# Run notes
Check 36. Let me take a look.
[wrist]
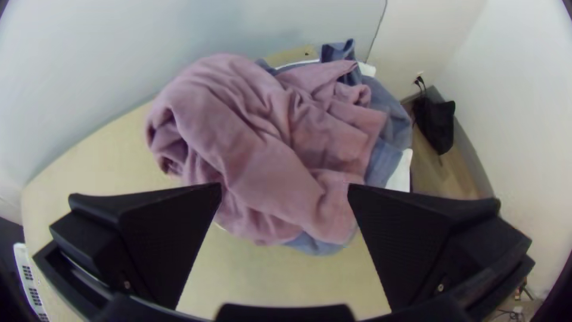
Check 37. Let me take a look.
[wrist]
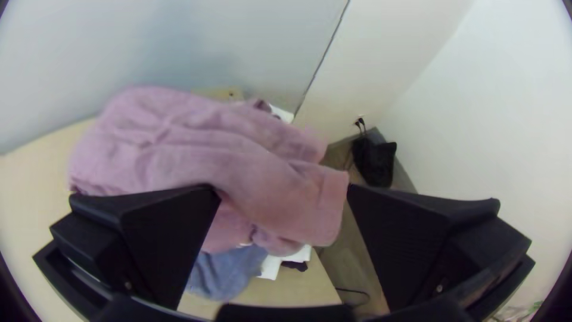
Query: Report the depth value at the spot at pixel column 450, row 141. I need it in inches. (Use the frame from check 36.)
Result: 44.5 inches
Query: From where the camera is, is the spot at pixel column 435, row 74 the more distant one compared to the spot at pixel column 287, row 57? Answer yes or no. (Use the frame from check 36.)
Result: Yes
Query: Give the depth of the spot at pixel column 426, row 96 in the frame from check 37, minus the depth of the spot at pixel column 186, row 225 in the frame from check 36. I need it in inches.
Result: 40.8 inches
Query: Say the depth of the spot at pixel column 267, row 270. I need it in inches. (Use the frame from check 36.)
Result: 8.8 inches
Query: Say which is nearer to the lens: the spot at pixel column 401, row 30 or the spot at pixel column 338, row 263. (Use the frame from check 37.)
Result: The spot at pixel column 401, row 30
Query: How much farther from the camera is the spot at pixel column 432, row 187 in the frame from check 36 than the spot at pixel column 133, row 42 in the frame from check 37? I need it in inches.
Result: 33.8 inches
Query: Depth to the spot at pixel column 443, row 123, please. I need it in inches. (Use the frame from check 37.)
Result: 41.6 inches
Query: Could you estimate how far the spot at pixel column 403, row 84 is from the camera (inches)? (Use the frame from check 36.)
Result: 38.8 inches
